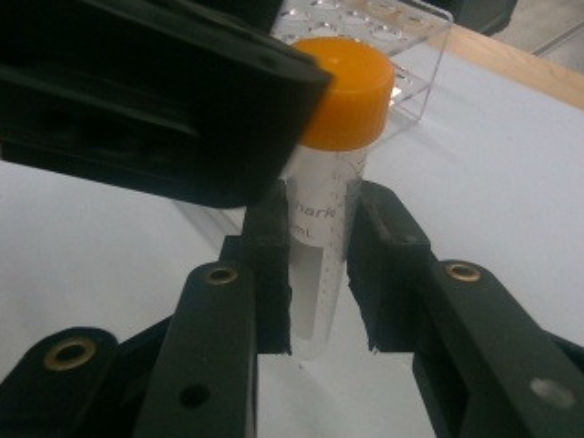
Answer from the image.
Question: If you stretched a string from point <522, 148> straight to point <466, 179>, how long would it be?
Answer: 56 millimeters

Question: If you stretched a string from point <504, 274> straight to point <511, 35>, how long would it be?
Answer: 2127 millimeters

Question: If you stretched a string from point <22, 196> straight to point <384, 334>, how long would it be?
Answer: 231 millimeters

Question: Tell me the distance from the viewpoint to point <22, 196>.
Answer: 228 millimeters

Question: how far away is point <522, 148> from the camera in this shot
Answer: 265 millimeters

Question: Point <504, 274> and point <486, 135>: how much farther off is the second one?
Answer: 71 millimeters

